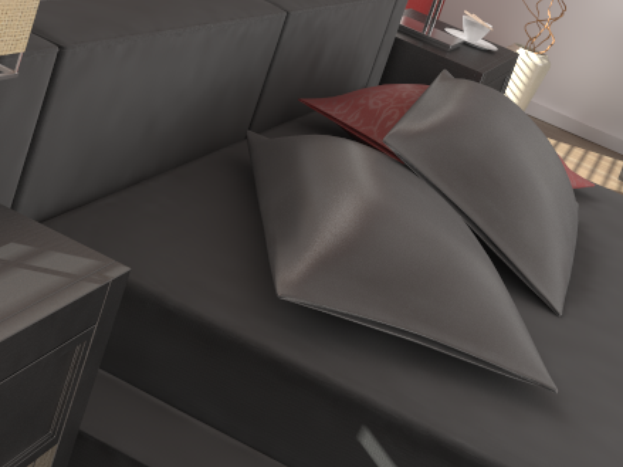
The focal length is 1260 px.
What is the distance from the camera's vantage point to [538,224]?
225 cm

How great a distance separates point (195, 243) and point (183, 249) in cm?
4

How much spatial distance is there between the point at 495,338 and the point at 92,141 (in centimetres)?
65

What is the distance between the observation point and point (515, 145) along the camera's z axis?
2.35 metres

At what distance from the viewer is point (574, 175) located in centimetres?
304

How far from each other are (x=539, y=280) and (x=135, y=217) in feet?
2.42

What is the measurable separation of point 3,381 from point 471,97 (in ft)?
4.72

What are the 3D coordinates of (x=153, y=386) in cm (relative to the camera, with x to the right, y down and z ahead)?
(-21, 20, 171)

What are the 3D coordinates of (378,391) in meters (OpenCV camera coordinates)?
(0.09, 0.20, 1.66)

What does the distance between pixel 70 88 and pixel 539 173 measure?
1006mm

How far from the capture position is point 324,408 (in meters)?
1.64

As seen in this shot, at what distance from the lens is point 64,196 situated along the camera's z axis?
1852 mm

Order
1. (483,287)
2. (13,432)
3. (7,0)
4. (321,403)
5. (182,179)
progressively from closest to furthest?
(7,0)
(13,432)
(321,403)
(483,287)
(182,179)

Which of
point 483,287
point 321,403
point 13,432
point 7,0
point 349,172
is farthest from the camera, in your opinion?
point 349,172

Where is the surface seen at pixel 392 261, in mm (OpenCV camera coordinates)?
(114, 39, 1779)

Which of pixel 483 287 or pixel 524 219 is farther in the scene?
pixel 524 219

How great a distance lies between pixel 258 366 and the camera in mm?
1656

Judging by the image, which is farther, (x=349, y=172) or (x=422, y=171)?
(x=422, y=171)

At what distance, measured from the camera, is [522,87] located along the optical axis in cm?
514

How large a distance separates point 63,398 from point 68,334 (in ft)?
0.37

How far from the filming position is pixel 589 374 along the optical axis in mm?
1986

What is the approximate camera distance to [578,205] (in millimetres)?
2834

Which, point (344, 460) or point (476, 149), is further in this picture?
point (476, 149)
